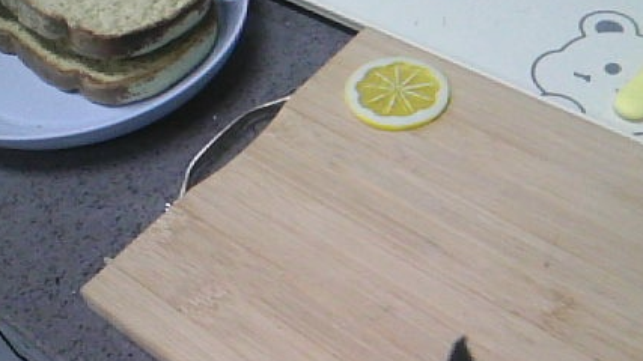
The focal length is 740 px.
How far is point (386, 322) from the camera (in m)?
0.334
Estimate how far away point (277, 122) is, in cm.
41.4
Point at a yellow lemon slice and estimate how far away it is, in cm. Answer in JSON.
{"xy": [393, 94], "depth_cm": 41.6}
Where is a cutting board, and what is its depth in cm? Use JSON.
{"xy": [612, 279], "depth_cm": 34.1}
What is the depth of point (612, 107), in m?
0.423
